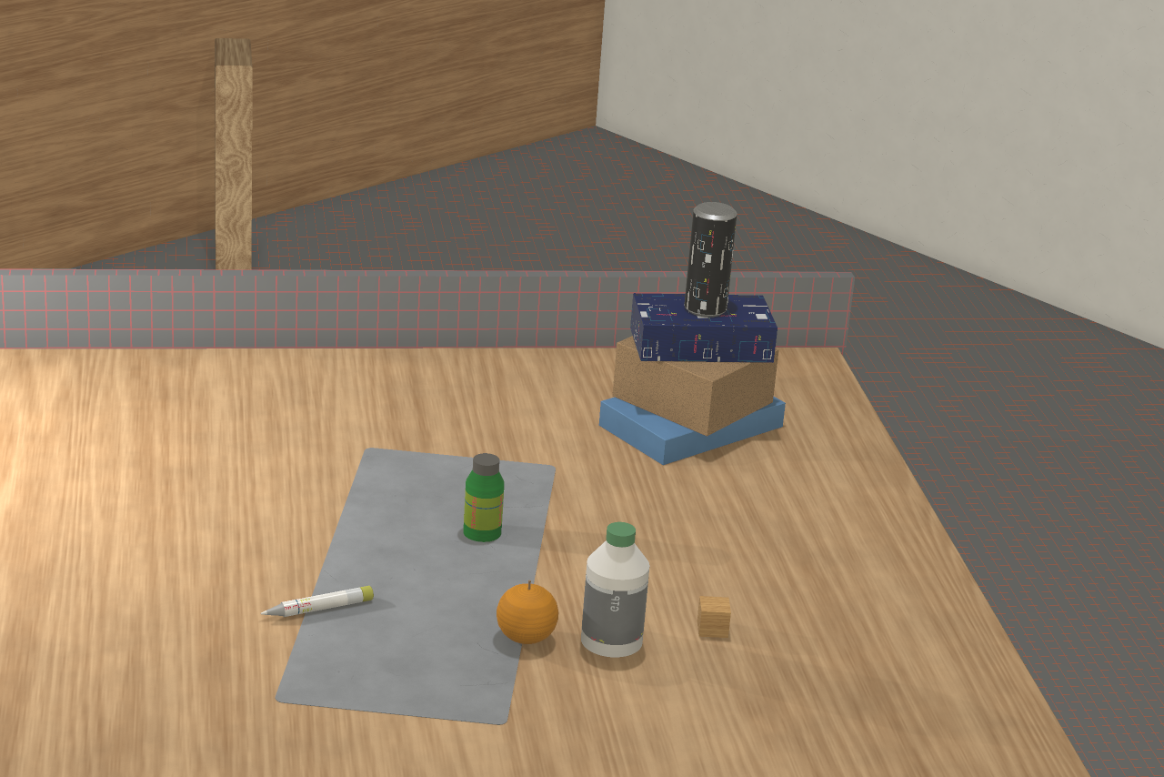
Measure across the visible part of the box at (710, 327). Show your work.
Actual size ≈ 18.0 cm
Edge pixels: (630, 326), (776, 329)
Size in pixels = √((776 − 630)² + (329 − 326)²) = 146 px
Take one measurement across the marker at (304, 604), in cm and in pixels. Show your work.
Actual size ≈ 12.2 cm
Edge pixels: (261, 613), (373, 592)
Size in pixels = √((373 − 261)² + (613 − 592)²) = 114 px
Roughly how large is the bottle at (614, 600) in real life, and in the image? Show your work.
Actual size ≈ 14.5 cm
Edge pixels: (610, 656), (621, 522)
Size in pixels = √((621 − 610)² + (656 − 522)²) = 134 px
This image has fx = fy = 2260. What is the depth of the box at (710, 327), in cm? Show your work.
Depth = focal length × actual size ÷ size in pixels = 2260 × 18.0 ÷ 146 = 278.6 cm
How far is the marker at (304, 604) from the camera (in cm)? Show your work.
Depth = focal length × actual size ÷ size in pixels = 2260 × 12.2 ÷ 114 = 241.9 cm
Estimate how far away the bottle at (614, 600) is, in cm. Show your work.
Depth = focal length × actual size ÷ size in pixels = 2260 × 14.5 ÷ 134 = 244.6 cm
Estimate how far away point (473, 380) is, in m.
2.943
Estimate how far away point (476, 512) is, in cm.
255.1
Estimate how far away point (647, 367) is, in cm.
279.4
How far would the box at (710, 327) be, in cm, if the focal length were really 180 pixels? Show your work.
Depth = focal length × actual size ÷ size in pixels = 180 × 18.0 ÷ 146 = 22.2 cm
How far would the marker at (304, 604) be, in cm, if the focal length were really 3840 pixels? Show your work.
Depth = focal length × actual size ÷ size in pixels = 3840 × 12.2 ÷ 114 = 410.9 cm
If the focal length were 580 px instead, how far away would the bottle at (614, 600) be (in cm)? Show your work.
Depth = focal length × actual size ÷ size in pixels = 580 × 14.5 ÷ 134 = 62.8 cm
